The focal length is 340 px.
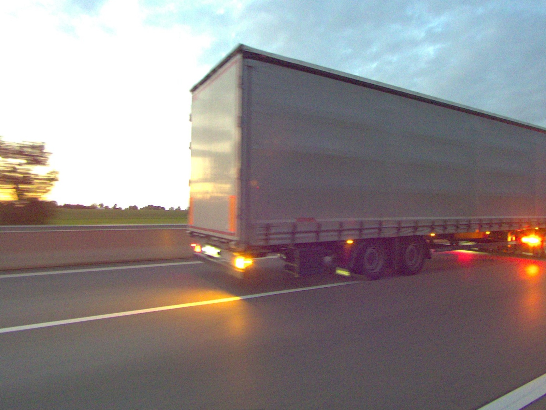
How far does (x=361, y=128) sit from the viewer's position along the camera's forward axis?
6.78 metres

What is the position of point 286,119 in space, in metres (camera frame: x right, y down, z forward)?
(0.23, -1.39, 5.76)

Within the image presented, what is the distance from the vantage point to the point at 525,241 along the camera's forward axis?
428 inches

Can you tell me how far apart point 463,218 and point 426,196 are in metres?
1.58

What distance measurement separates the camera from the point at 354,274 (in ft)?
22.1

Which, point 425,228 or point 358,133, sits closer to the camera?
point 358,133

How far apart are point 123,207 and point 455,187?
25.4 feet

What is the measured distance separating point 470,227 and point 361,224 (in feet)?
13.1

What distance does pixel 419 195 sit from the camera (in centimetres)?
776

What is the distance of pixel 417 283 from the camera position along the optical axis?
6.93 meters

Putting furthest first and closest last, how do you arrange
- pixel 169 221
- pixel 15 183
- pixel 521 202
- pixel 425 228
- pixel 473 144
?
pixel 15 183 > pixel 521 202 > pixel 473 144 > pixel 425 228 > pixel 169 221

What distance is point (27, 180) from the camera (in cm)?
2503

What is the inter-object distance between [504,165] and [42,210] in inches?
1140

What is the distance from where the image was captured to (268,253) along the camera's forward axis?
6.29m

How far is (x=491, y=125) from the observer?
9.44m

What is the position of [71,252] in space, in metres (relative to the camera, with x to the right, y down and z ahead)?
(-4.86, 1.10, 7.87)

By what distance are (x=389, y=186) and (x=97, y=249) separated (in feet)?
23.0

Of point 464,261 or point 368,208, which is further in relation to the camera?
point 464,261

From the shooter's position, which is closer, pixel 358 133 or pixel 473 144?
pixel 358 133

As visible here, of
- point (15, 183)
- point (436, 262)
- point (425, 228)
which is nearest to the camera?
point (425, 228)

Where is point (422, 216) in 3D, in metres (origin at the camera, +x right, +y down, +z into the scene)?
(3.40, 0.25, 7.84)

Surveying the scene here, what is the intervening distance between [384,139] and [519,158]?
5.95 metres

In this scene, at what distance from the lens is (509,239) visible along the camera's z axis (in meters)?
10.4
